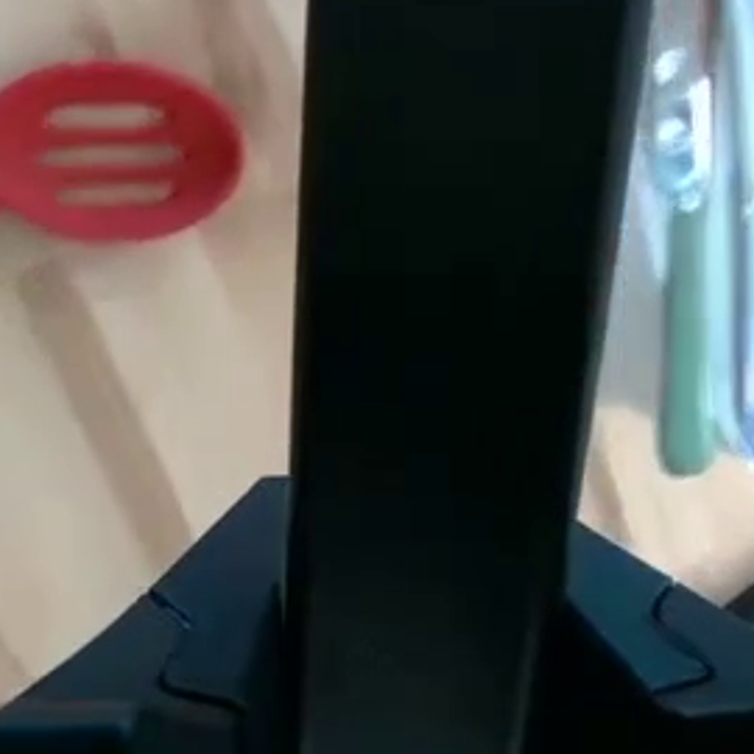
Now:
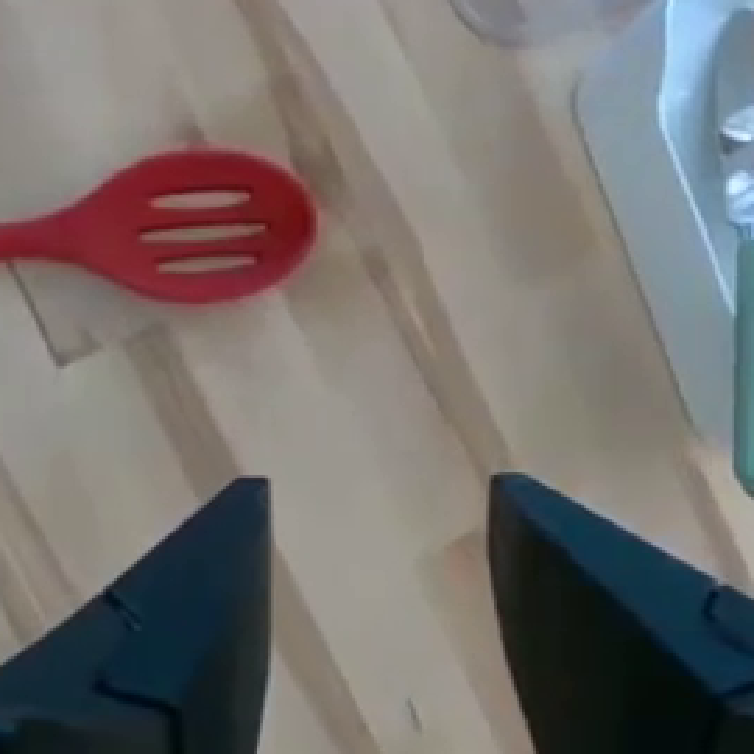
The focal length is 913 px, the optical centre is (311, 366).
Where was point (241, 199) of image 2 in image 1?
[158, 121]
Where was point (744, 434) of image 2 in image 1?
[669, 414]
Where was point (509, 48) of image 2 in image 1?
out of view
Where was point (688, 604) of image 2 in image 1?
on the gripper
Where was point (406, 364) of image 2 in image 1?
hidden
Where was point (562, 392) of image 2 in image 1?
hidden
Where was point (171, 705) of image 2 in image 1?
on the gripper
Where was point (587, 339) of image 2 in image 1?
hidden
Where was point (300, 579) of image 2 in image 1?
hidden
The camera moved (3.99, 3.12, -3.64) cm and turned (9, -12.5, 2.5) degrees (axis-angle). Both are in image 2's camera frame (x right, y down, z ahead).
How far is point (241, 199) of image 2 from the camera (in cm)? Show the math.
Same point in image 1: (158, 121)
Lens distortion: small
Without the rotation = (158, 121) rotated by (-9, 12.5, -2.5) degrees = (353, 275)
Parallax in x = 353 - 241 = 112 px
Pixels from centre = 353 - 311 = 42 px
Depth = (focal length · move right - pixels from centre · move ahead) / parallax = (913 · 3.99 - 42 · (-3.64)) / 112 = (3642.87 - (-152.88)) / 112 = 3795.75 / 112 = 33.9 cm
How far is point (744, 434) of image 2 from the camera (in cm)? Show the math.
Same point in image 1: (669, 414)
Lens distortion: small
Without the rotation = (669, 414) rotated by (-9, 12.5, -2.5) degrees = (942, 553)
Parallax in x = 942 - 744 = 198 px
Pixels from centre = 942 - 311 = 631 px
Depth = (focal length · move right - pixels from centre · move ahead) / parallax = (913 · 3.99 - 631 · (-3.64)) / 198 = (3642.87 - (-2296.84)) / 198 = 5939.71 / 198 = 30.0 cm
